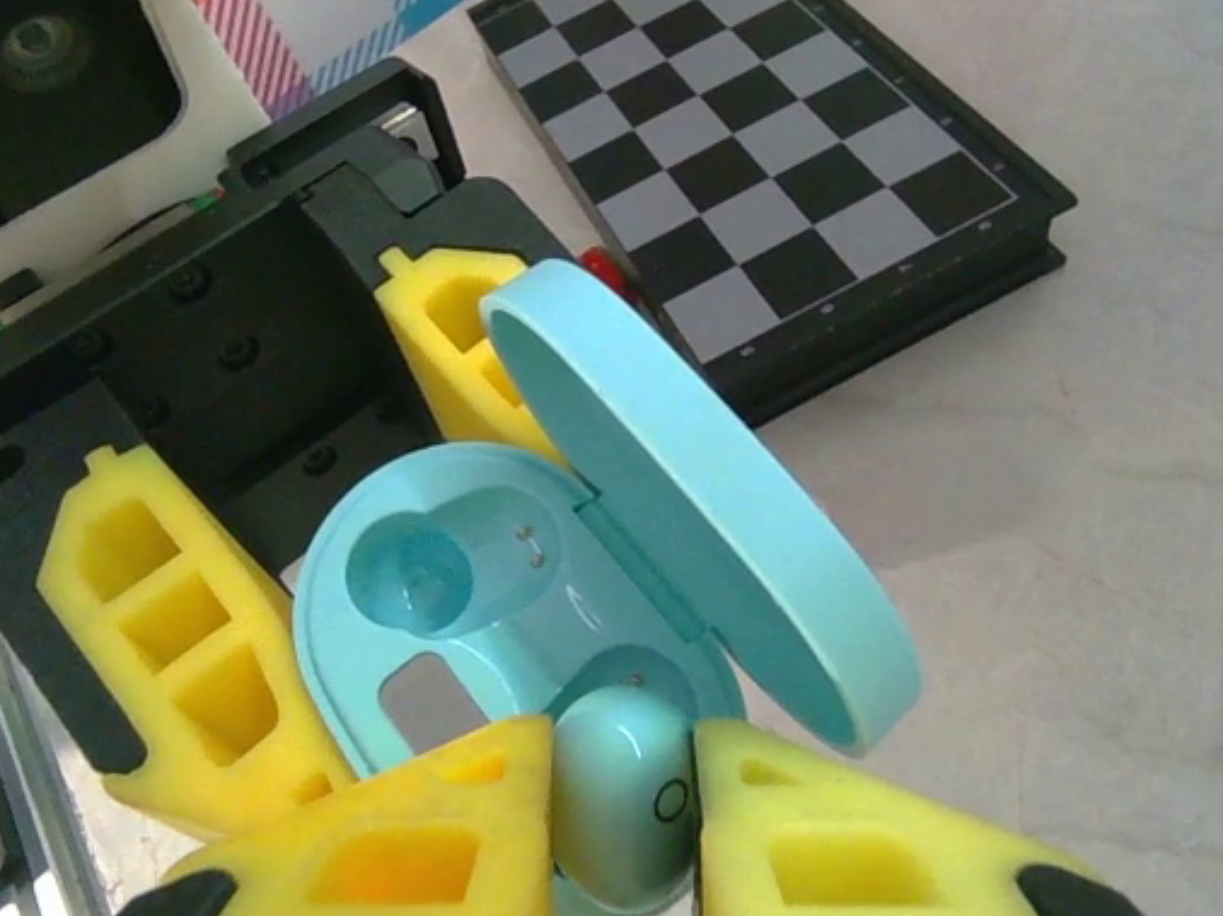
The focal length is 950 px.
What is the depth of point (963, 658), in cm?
36.1
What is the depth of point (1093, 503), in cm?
38.0
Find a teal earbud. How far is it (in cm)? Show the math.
Position in the image: (624, 784)
Edge pixels: (623, 687), (623, 912)
Size in pixels = 912 - 687 = 225 px
Physical size ≈ 2.0 cm
Distance = focal length × physical size / size in pixels = 950 × 2.0 / 225 = 8.4 cm
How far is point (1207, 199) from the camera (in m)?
0.443
